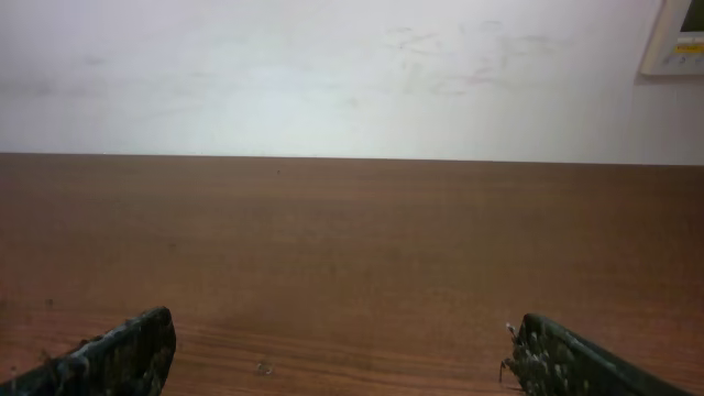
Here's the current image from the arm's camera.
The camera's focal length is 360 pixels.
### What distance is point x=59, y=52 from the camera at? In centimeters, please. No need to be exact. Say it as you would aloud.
Sixty-one centimetres.

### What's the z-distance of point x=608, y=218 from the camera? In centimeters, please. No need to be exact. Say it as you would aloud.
Forty-four centimetres.

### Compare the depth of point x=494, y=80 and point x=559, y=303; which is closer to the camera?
Point x=559, y=303.

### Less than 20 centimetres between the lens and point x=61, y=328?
No.

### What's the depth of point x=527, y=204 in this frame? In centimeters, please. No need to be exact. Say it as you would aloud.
Forty-eight centimetres.

